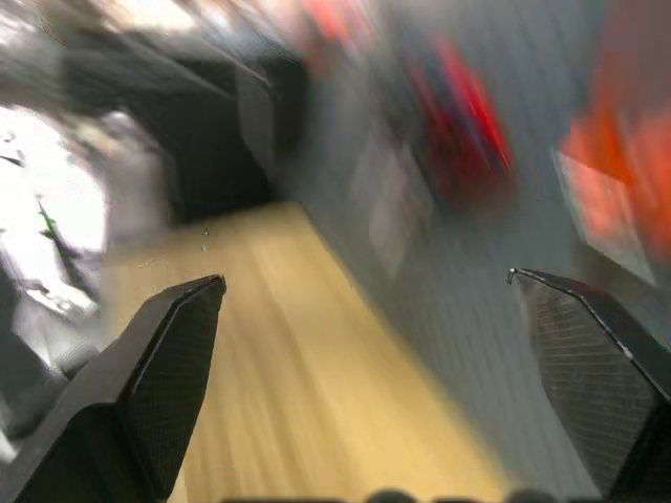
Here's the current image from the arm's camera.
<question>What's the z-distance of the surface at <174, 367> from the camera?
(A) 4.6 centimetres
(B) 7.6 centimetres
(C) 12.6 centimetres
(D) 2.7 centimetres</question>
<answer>(B) 7.6 centimetres</answer>
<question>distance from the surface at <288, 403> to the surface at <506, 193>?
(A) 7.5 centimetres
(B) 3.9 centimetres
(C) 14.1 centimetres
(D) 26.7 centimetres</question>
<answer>(D) 26.7 centimetres</answer>
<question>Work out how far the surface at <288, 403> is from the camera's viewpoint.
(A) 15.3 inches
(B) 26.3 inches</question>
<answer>(A) 15.3 inches</answer>
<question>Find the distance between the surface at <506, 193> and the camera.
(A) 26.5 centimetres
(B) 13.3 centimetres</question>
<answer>(A) 26.5 centimetres</answer>
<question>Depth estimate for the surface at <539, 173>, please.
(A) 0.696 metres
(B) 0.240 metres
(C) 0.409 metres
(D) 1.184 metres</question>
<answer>(B) 0.240 metres</answer>
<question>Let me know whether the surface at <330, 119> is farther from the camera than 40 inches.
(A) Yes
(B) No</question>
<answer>(B) No</answer>
